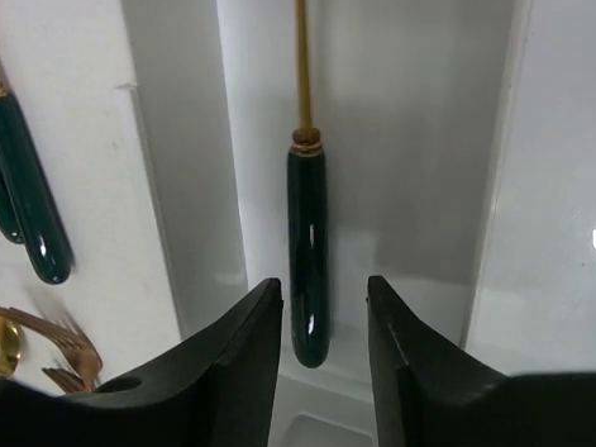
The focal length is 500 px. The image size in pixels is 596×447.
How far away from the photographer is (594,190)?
0.374 feet

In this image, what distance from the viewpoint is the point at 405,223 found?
141 mm

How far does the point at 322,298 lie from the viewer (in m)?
0.158

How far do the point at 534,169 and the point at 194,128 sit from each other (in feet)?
0.294

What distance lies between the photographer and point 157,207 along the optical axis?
0.426 feet

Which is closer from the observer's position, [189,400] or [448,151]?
[189,400]

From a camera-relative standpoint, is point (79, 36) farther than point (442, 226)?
Yes

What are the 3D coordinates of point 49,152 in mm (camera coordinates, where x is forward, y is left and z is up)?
(200, 95, 27)

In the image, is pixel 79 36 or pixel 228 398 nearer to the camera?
pixel 228 398

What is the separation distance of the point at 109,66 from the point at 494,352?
15.2 cm

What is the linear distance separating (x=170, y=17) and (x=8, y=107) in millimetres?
102

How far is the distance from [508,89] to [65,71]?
0.144 metres

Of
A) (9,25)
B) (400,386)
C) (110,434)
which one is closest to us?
(110,434)

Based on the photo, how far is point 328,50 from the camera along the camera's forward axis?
12.6 centimetres

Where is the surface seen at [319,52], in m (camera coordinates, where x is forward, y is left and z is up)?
(0.128, -0.006, 0.044)

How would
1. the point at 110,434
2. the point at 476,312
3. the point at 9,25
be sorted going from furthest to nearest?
the point at 9,25 > the point at 476,312 > the point at 110,434

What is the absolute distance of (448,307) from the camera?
149 mm

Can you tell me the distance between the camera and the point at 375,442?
174 millimetres

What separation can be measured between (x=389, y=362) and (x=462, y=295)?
67 millimetres

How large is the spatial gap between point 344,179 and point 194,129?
0.044 metres

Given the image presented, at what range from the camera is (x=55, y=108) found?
186 mm

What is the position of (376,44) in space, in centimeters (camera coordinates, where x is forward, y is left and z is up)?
(12.0, -1.9, 4.3)

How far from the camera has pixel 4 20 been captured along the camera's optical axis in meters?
0.176
